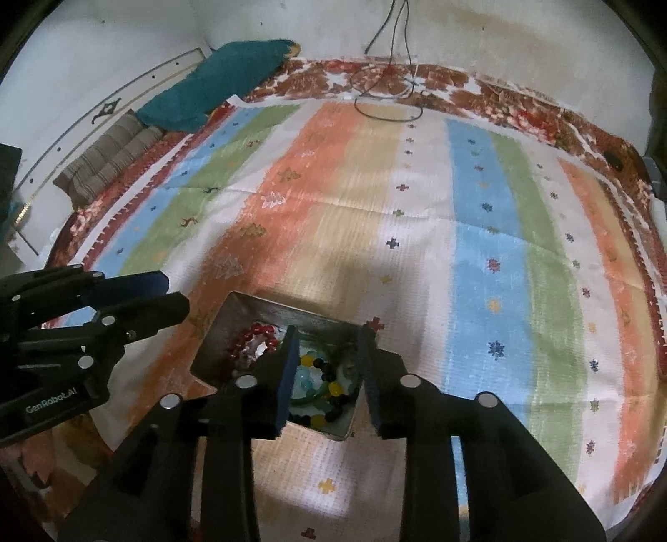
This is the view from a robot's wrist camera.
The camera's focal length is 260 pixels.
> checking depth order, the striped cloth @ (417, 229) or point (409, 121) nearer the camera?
The striped cloth @ (417, 229).
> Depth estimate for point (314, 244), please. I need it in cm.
Around 32.8 cm.
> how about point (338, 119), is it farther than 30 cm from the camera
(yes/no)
Yes.
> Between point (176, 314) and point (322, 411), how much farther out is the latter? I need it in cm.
Around 9.8 cm.
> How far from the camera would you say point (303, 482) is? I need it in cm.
Around 17.0 cm.
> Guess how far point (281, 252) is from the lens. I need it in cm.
Around 32.2 cm.
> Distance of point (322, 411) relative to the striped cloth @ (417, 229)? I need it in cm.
Around 25.0 cm.
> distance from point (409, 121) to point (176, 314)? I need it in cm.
Around 59.7 cm.
